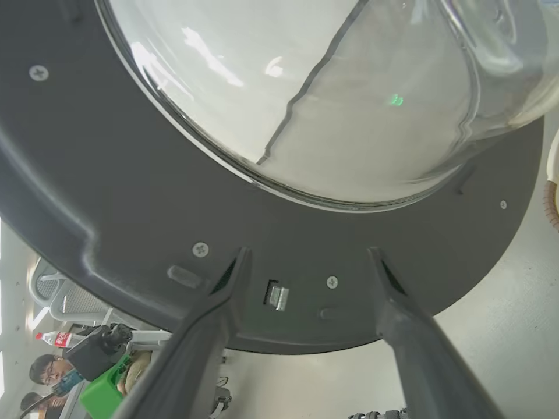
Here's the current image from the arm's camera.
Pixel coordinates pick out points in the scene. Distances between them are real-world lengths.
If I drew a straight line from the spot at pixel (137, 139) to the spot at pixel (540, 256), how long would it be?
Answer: approximately 23 in
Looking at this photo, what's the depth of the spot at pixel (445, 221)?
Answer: approximately 8 in
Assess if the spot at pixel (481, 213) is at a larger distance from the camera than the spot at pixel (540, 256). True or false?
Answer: false
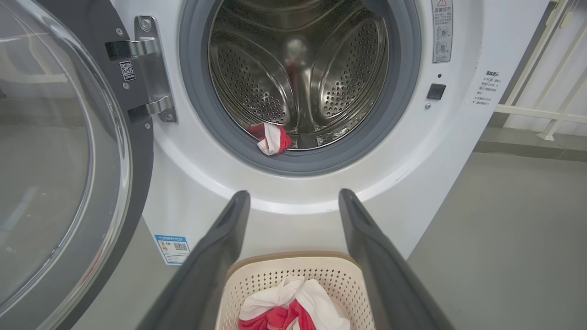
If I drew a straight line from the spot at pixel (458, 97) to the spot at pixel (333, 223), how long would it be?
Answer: approximately 12 in
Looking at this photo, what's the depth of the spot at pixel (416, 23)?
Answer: approximately 11 in
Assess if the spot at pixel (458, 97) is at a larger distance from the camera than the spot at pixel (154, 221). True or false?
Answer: false
